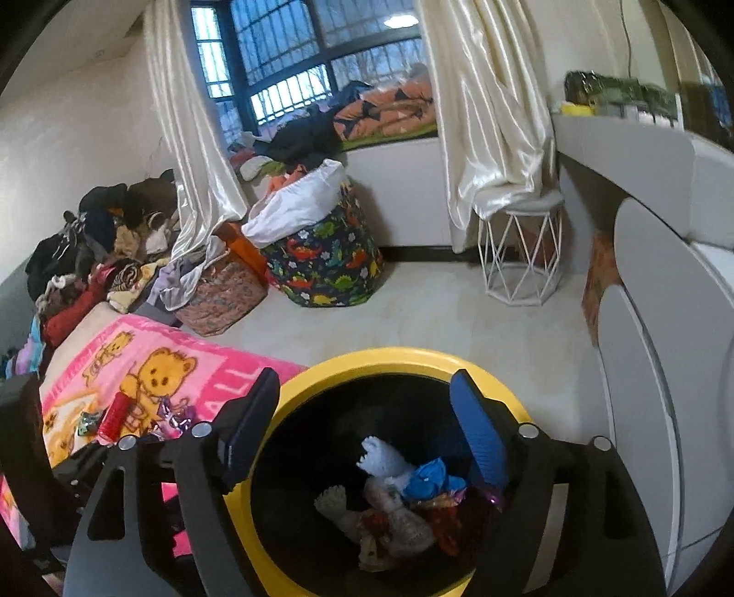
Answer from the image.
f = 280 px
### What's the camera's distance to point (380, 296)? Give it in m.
Roughly 1.31 m.

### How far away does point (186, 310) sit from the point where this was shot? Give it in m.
Roughly 1.25 m.

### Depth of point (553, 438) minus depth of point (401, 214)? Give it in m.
Roughly -0.79 m.

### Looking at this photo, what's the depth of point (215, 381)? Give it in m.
Roughly 0.34 m.

